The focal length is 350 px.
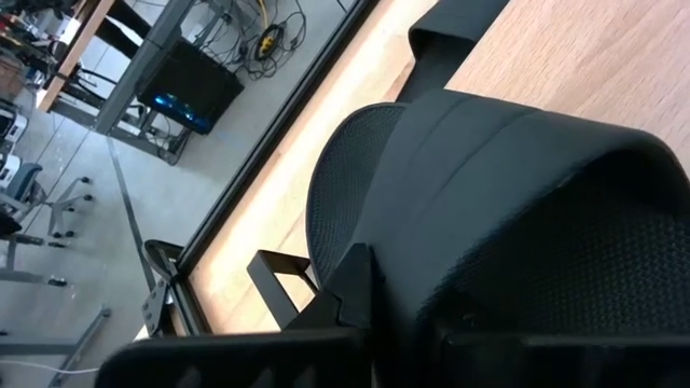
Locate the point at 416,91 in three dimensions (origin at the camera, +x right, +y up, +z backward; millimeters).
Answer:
(67, 104, -341)

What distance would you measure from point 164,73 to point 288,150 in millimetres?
2042

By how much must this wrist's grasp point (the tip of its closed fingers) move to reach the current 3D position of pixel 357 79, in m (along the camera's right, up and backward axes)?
(0.002, 0.167, -0.326)

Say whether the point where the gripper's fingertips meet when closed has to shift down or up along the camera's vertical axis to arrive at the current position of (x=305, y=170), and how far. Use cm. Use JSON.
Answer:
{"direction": "up", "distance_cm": 5.2}

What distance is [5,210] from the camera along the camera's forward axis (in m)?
2.987

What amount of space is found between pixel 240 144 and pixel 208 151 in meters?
0.355

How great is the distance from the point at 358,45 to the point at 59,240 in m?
4.196

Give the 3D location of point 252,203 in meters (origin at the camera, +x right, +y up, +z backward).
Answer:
(-0.127, -0.008, -0.467)

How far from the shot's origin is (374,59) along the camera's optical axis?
1.409ft

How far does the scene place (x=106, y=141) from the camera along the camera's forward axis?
365.0 cm

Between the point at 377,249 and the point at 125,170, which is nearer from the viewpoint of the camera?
the point at 377,249

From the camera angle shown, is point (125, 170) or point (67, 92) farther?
point (125, 170)

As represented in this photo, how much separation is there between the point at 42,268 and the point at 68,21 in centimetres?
259.5

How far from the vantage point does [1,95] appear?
13.813ft

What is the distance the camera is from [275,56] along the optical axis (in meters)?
2.278

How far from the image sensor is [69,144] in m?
4.269

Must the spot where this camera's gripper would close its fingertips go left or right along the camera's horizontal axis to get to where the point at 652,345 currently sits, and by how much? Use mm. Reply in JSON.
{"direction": "right", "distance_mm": 20}

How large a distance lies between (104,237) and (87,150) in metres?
1.609

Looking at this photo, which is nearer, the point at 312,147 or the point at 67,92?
the point at 312,147

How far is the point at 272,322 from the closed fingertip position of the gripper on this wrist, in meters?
0.302

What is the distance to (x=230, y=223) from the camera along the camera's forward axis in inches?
18.96

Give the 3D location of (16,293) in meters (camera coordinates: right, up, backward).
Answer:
(-3.422, -0.995, -3.570)

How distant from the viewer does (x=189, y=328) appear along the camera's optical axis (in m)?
0.418

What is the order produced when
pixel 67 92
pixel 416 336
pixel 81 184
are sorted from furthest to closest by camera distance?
pixel 81 184, pixel 67 92, pixel 416 336

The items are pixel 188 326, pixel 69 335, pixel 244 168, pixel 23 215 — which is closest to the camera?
pixel 188 326

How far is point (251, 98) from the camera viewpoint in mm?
2274

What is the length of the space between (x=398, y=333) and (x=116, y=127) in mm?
2752
